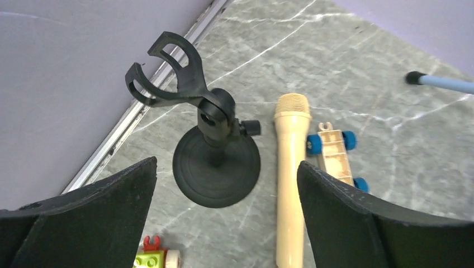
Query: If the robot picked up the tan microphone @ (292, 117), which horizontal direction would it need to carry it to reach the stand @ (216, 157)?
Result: Left.
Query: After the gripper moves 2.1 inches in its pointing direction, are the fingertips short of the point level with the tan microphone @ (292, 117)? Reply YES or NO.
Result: YES.
